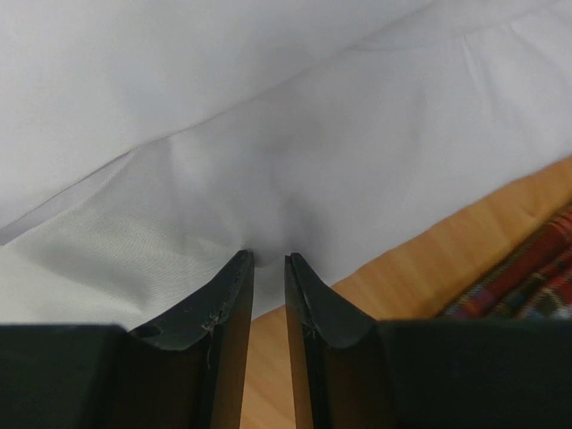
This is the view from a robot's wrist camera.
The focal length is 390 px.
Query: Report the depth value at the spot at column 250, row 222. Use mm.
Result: roughly 144 millimetres
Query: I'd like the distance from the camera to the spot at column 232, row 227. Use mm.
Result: roughly 144 millimetres
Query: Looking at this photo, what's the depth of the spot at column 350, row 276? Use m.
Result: roughly 0.165 metres
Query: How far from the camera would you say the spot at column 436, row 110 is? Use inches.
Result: roughly 6.0 inches
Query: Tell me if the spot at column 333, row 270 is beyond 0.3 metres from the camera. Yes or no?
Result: no
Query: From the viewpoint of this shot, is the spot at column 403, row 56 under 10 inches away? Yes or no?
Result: yes
